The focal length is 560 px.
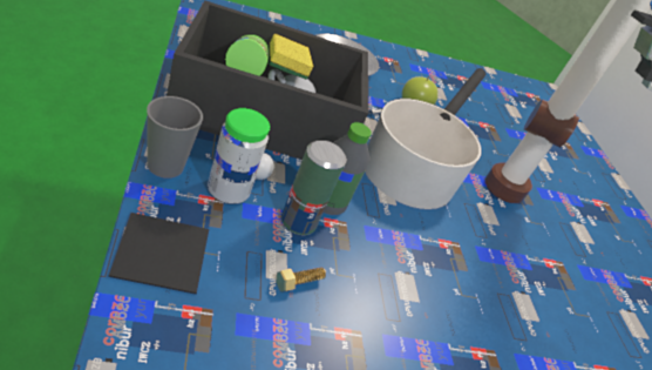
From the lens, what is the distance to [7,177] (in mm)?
1532

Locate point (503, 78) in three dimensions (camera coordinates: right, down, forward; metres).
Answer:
(0.435, -0.262, 1.396)

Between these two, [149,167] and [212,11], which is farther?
[212,11]

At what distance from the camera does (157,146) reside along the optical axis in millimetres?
734

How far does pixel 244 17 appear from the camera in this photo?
3.121 feet

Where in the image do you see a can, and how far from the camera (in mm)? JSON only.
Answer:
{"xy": [312, 187], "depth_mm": 720}

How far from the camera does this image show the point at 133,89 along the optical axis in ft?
6.569

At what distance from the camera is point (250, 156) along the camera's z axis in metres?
0.724

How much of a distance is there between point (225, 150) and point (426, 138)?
42.7 centimetres

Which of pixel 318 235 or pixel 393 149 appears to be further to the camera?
pixel 393 149

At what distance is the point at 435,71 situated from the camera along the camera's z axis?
4.286 feet

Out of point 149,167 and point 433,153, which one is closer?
point 149,167

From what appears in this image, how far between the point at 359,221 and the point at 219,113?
0.886 ft

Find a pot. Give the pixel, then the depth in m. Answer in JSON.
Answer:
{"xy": [428, 141], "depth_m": 1.015}

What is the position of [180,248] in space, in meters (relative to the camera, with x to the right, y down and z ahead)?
(-0.182, 0.079, 0.693)

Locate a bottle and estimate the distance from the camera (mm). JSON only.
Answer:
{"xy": [249, 54], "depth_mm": 840}

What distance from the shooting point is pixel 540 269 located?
2.944ft

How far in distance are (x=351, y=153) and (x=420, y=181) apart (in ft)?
0.515

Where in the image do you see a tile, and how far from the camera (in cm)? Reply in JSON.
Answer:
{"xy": [161, 254], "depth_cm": 67.7}

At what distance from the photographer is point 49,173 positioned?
159.4 centimetres

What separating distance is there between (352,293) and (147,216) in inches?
11.15
